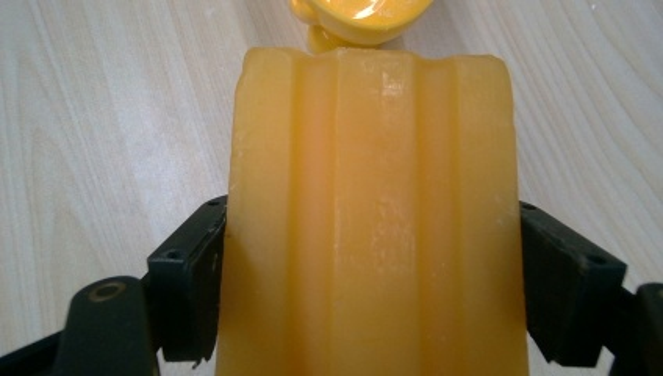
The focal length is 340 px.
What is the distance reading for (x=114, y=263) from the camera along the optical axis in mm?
159

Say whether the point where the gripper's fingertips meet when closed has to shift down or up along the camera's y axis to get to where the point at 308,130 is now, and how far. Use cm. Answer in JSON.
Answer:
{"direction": "up", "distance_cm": 2.0}

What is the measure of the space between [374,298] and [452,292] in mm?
17

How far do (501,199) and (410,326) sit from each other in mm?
35

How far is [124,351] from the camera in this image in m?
0.048

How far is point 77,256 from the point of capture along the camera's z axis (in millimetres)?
159

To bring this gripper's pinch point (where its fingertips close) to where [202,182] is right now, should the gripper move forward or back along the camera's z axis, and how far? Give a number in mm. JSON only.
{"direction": "forward", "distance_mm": 54}

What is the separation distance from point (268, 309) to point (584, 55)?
21.4 cm

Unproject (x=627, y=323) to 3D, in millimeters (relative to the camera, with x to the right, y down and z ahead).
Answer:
(53, 24, 60)

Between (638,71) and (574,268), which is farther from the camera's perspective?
(638,71)

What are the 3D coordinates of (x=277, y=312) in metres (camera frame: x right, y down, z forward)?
(-0.012, 0.027, 0.073)

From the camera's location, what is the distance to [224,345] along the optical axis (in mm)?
73

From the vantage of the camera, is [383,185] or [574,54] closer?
[383,185]

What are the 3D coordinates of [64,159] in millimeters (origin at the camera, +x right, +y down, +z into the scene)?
(-132, -14, 167)

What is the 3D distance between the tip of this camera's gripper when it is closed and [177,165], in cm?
10.3

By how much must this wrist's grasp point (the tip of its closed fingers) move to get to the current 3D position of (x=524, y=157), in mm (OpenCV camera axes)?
(91, -22, 62)

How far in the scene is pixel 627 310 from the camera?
61mm

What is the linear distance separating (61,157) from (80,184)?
17 millimetres

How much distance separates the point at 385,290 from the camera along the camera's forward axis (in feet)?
0.236

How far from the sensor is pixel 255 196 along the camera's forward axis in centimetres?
7.6

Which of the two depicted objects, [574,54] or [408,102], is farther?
[574,54]

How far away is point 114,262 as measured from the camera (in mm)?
159

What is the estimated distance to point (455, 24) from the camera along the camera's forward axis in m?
0.186

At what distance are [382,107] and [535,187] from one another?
133 mm
